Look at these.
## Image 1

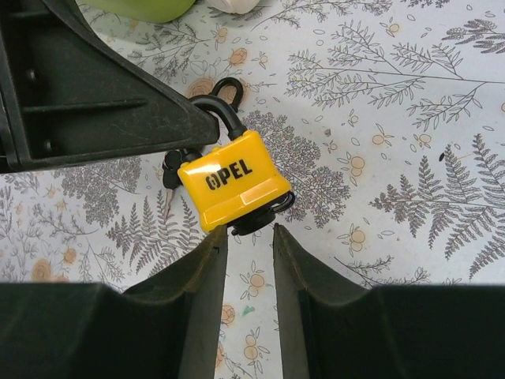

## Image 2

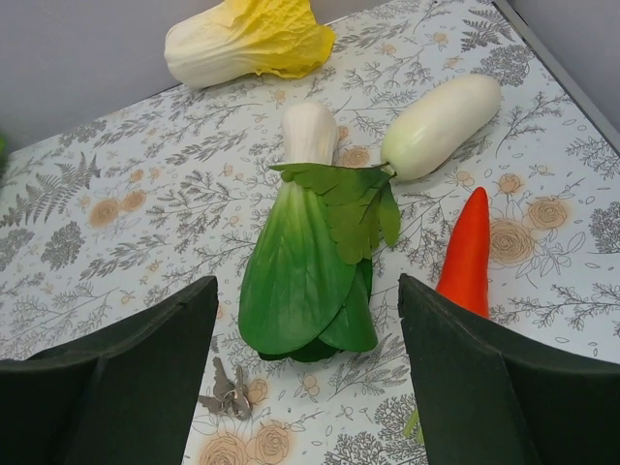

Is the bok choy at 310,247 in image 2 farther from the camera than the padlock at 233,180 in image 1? yes
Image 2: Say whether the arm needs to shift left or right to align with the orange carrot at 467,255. right
